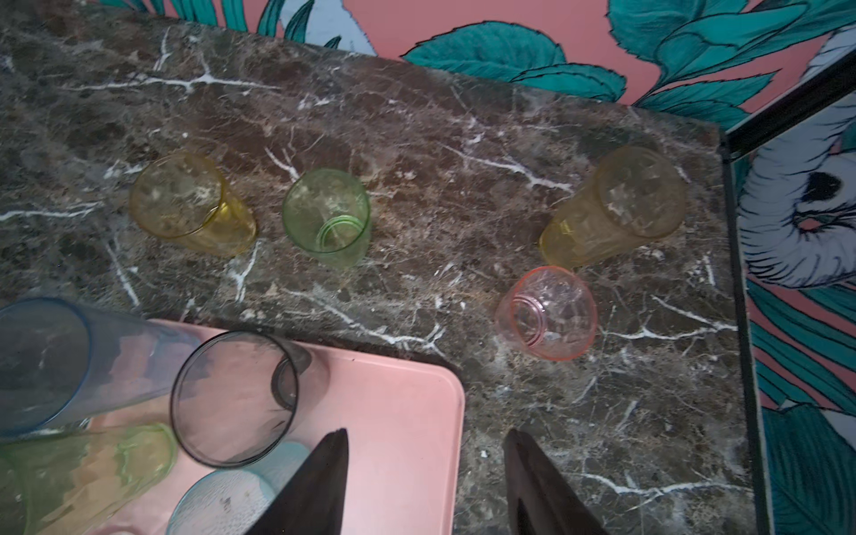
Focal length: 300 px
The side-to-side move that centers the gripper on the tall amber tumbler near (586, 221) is 15.6 centimeters to the right.
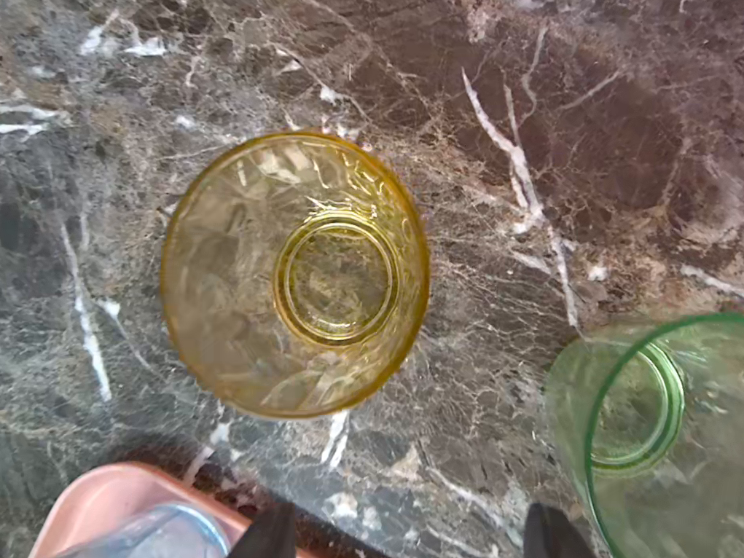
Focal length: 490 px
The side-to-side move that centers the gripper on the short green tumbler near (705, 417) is 14.5 centimeters to the right.
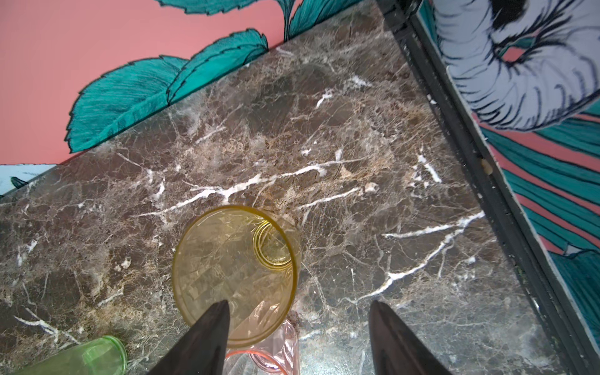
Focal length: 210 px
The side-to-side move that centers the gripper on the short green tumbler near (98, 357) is 23.9 centimeters to the left.
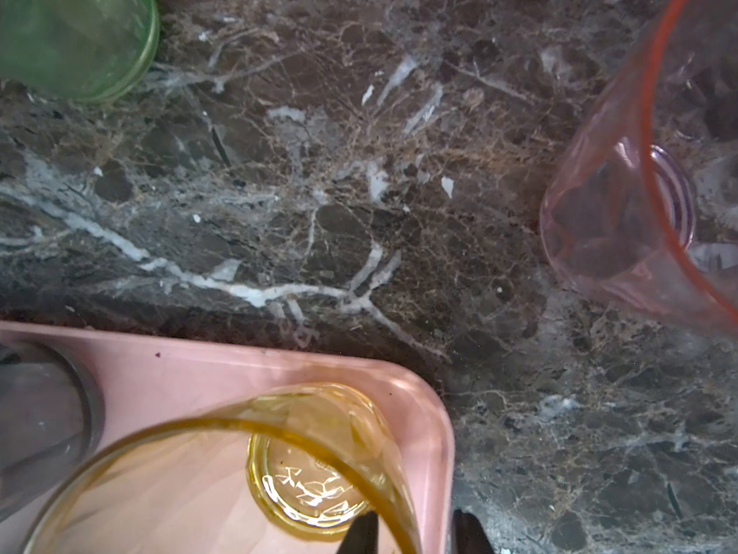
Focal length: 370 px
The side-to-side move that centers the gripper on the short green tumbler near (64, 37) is 11.5 centimeters to the left.
